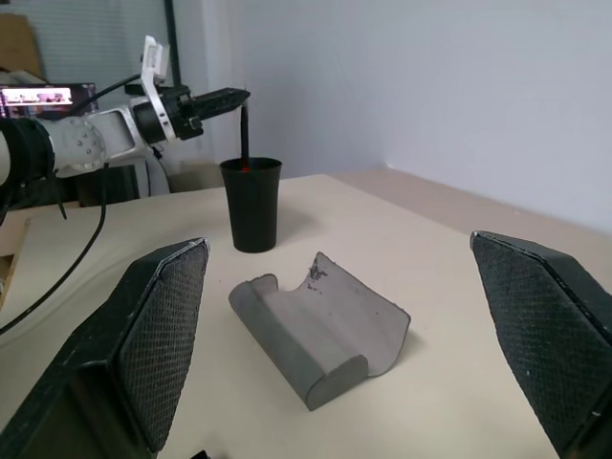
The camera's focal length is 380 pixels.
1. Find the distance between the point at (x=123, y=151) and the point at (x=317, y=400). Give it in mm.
My estimate is 346 millimeters.
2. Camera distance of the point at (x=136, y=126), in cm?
Close to 43.3 centimeters.
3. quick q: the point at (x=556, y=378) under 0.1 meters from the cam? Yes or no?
yes
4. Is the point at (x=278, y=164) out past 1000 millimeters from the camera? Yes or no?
no
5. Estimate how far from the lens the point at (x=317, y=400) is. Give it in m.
0.271 meters or so.
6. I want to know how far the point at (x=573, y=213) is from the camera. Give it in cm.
61.6 centimeters from the camera.
